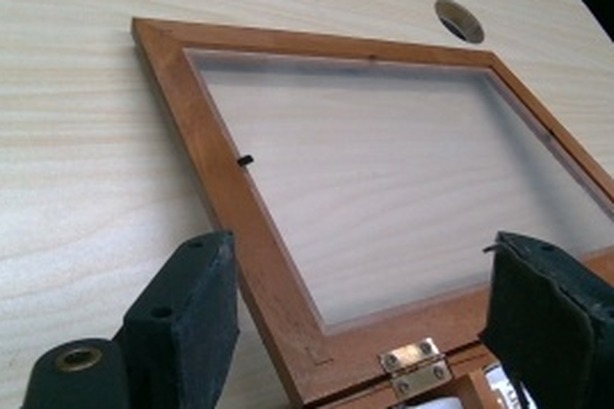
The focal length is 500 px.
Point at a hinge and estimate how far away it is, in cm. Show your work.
Location: (416, 364)
Opposite edges: (408, 345), (424, 392)
Size in the image = √((424 - 408)² + (392 - 345)²) = 50 px
True size ≈ 1.6 cm
Distance from the camera = focal length · true size / size in the image = 500 · 1.6 / 50 = 16.0 cm
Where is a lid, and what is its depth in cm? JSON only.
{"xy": [380, 151], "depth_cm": 28.2}
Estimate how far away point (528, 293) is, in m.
0.089
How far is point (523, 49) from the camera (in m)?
0.430
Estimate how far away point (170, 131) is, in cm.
22.6
